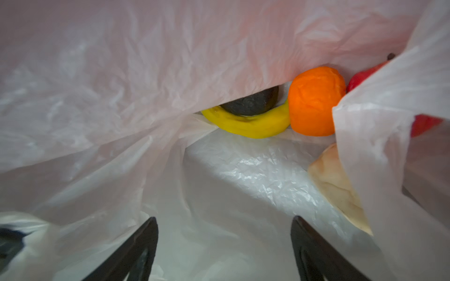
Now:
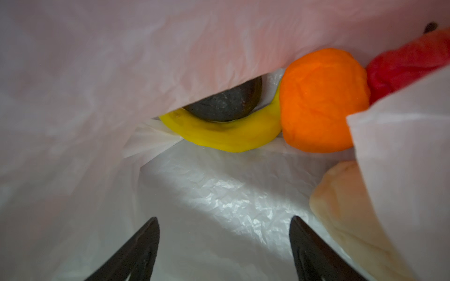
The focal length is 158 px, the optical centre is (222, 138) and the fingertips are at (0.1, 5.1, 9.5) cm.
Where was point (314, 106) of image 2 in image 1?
[308, 103]
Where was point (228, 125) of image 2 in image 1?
[252, 118]
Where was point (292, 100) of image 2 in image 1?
[295, 99]
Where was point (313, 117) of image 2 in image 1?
[308, 111]
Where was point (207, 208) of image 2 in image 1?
[232, 179]
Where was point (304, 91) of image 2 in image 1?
[302, 93]
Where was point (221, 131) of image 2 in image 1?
[247, 122]
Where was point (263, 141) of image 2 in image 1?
[277, 130]
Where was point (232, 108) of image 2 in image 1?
[257, 107]
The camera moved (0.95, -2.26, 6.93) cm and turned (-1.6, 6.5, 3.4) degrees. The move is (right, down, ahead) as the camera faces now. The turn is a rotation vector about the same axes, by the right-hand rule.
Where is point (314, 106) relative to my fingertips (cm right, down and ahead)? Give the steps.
In image 1: (308, 103)
Lens distortion: small
With the camera's turn undone = (308, 103) rotated by (1.6, -6.5, -3.4) degrees = (284, 96)
Shift in x = 284 - 314 = -30 px
Pixels from centre = 284 - 222 = 62 px
Depth = (focal length * move right - pixels from centre * move ahead) / shift = (158 * 0.95 - 62 * 6.93) / (-30) = (150.1 - 429.66) / (-30) = -279.56 / (-30) = 9.3 cm
Right of the camera: about 5.5 cm
Down from the camera: about -1.7 cm
Offset = (right, down, depth) - fingertips = (5.5, -1.7, 9.3) - (0.1, 5.1, 9.5) = (5.4, -6.8, -0.2) cm
If I closed now, would that point be between the fingertips? no
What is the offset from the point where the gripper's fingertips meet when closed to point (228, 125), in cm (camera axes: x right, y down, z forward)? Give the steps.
In image 1: (252, 118)
Lens distortion: small
With the camera's turn undone = (252, 118) rotated by (1.6, -6.5, -3.4) degrees = (232, 113)
Shift in y = 113 - 125 = -12 px
Pixels from centre = 113 - 138 = -25 px
Depth = (focal length * move down - pixels from centre * move ahead) / shift = (158 * (-2.26) - (-25) * 6.93) / (-12) = (-357.08 - (-173.25)) / (-12) = -183.83 / (-12) = 15.3 cm
Right of the camera = (x - centre x) * depth / focal length = (228 - 222) * 15.3 / 158 = 0.6 cm
Down from the camera = (y - centre y) * depth / focal length = (125 - 138) * 15.3 / 158 = -1.3 cm
Offset = (right, down, depth) - fingertips = (0.6, -1.3, 15.3) - (0.1, 5.1, 9.5) = (0.5, -6.4, 5.8) cm
If I closed now, would that point be between the fingertips? no
